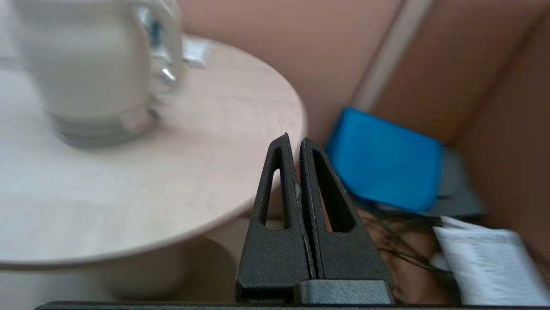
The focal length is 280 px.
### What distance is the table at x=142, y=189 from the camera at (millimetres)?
Roughly 335 millimetres from the viewpoint.

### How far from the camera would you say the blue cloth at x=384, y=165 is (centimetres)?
76.2 centimetres from the camera.

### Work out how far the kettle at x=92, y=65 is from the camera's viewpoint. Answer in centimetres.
Approximately 30.2 centimetres.

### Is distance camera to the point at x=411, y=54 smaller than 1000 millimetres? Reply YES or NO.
YES

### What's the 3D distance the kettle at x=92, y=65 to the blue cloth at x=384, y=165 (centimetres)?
roughly 69.2 centimetres

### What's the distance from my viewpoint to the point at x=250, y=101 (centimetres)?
It's 51.0 centimetres away.

